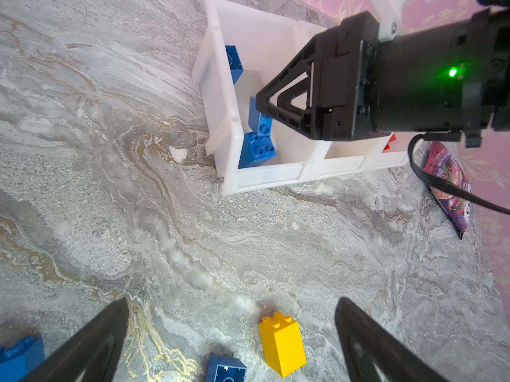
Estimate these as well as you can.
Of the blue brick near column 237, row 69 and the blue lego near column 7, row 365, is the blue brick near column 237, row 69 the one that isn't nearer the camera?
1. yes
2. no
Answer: 1.
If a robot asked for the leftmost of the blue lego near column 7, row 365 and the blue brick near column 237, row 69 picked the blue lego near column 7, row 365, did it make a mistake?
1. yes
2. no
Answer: 2.
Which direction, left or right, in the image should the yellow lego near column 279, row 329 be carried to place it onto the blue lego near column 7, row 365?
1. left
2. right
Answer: 1.
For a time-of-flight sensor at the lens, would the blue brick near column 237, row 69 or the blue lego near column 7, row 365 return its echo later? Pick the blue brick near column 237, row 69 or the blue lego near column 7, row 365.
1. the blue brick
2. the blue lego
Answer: 1.
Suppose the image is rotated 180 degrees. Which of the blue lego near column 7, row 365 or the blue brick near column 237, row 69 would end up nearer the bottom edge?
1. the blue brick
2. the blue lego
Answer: 1.
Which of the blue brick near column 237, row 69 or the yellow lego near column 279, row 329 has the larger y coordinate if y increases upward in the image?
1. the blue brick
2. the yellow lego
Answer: 1.
